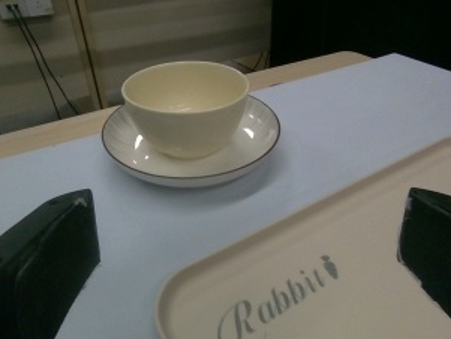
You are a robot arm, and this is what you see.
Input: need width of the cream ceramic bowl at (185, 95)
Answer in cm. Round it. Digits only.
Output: 11
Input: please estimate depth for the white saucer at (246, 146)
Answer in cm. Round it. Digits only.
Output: 34
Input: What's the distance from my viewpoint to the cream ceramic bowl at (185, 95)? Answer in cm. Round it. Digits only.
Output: 37
